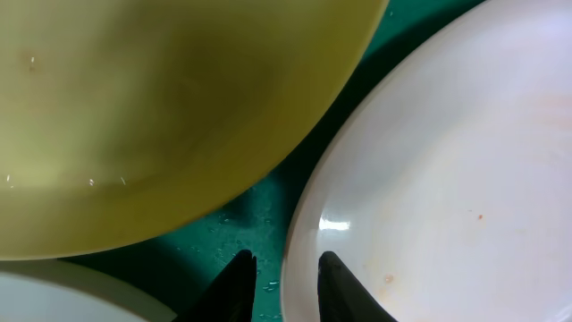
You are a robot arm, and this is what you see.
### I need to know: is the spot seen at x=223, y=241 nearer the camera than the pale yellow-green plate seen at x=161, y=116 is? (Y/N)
N

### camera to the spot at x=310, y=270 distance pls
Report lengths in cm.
10.9 centimetres

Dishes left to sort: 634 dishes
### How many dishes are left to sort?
634 dishes

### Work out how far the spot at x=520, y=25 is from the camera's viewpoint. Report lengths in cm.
8.6 centimetres

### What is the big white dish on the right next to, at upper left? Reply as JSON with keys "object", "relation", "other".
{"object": "white dish", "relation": "next to", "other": "yellow dish"}

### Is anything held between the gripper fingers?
Nothing held

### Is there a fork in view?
No

